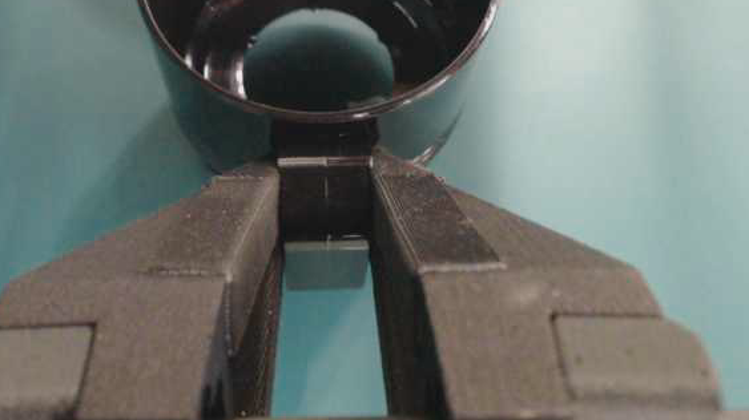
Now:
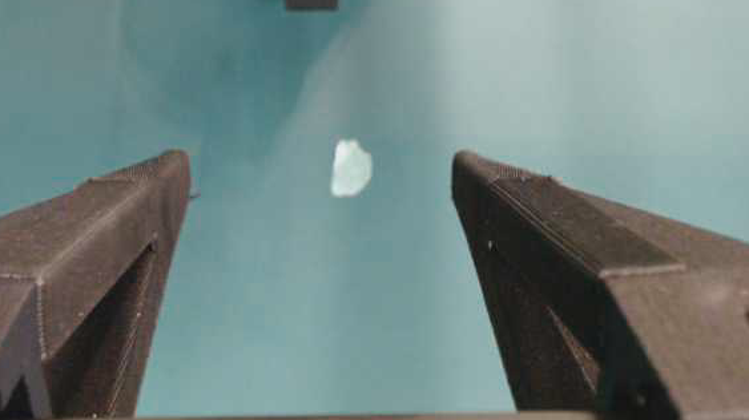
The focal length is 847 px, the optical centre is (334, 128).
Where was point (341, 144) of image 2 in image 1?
out of view
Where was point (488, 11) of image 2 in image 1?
hidden
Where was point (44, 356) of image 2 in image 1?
on the gripper
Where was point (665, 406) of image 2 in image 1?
on the gripper
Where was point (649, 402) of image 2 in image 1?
on the gripper
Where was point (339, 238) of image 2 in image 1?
out of view
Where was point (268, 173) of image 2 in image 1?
out of view
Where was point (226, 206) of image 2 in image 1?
out of view
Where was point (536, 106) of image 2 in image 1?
hidden
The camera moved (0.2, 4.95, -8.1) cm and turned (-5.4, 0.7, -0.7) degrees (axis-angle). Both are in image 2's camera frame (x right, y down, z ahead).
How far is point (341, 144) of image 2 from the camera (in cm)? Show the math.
Match in image 1: out of view, so can't triangulate
Depth by eye ≈ 26.8 cm
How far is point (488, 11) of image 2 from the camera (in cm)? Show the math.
Match in image 1: hidden, so can't triangulate
Depth by eye ≈ 28.6 cm
